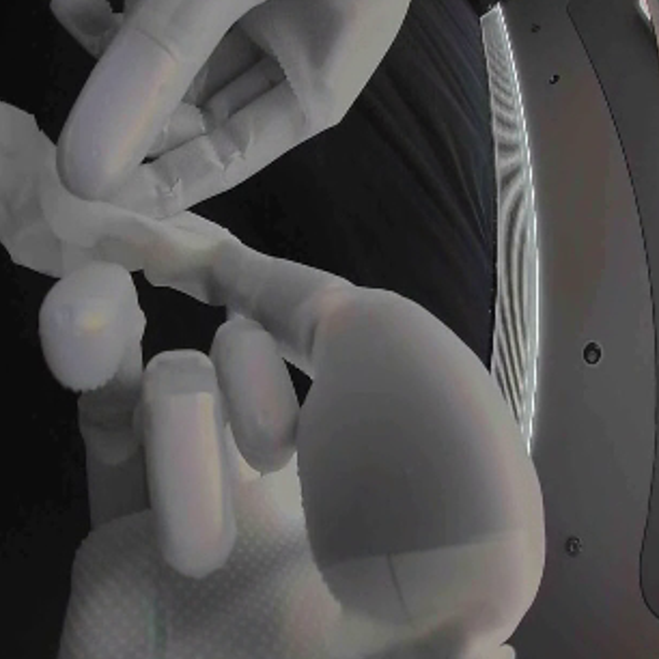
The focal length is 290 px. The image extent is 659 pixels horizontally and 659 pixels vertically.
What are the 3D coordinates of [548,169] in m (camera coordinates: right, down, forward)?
(1.224, -0.713, 1.274)

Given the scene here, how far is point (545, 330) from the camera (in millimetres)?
1184

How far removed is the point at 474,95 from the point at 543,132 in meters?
0.449

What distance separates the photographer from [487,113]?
1.564 m

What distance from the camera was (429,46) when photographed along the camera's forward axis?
3.693 ft

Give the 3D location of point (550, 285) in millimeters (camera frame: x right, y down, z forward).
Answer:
(1090, -178, 1200)

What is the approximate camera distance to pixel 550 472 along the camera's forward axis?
102.1cm

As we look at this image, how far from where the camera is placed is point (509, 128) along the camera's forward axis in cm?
148.5

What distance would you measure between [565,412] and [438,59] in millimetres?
1455

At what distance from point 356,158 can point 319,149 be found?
0.131m

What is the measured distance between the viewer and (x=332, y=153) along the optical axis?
722 millimetres

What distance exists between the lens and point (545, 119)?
130.8 cm

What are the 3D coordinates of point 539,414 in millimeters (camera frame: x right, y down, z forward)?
(977, 306, 1130)

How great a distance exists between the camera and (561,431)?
103.2cm

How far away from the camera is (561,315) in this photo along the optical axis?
1.135 metres
